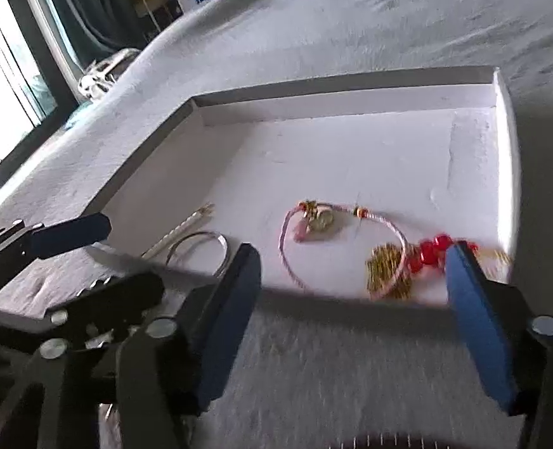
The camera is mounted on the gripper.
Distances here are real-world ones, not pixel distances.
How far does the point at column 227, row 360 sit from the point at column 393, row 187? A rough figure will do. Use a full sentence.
In the real scene, the point at column 393, row 187 and the point at column 227, row 360 are separated by 18 cm, point to point.

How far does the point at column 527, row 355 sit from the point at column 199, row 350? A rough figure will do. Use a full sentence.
In the real scene, the point at column 199, row 350 and the point at column 527, row 355 are separated by 7 cm, point to point.

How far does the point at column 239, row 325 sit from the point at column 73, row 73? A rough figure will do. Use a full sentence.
In the real scene, the point at column 73, row 73 and the point at column 239, row 325 are separated by 222 cm, point to point.

